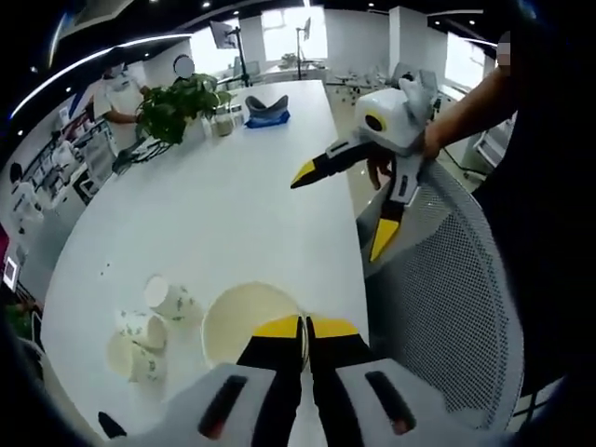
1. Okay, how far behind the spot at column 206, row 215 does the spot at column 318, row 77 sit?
The spot at column 318, row 77 is farther from the camera than the spot at column 206, row 215 by 2227 millimeters.
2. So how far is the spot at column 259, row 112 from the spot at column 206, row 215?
The vector from the spot at column 259, row 112 to the spot at column 206, row 215 has a length of 488 millimeters.
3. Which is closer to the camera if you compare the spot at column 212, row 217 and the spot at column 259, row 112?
Of the two, the spot at column 212, row 217 and the spot at column 259, row 112, the one nearest the camera is the spot at column 212, row 217.
